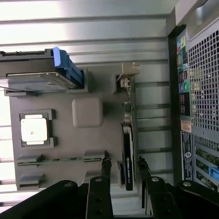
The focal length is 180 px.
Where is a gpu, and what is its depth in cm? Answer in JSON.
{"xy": [127, 155], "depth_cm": 24.0}
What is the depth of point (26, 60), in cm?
16.0
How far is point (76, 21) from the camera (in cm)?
31.3
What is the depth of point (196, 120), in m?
0.253
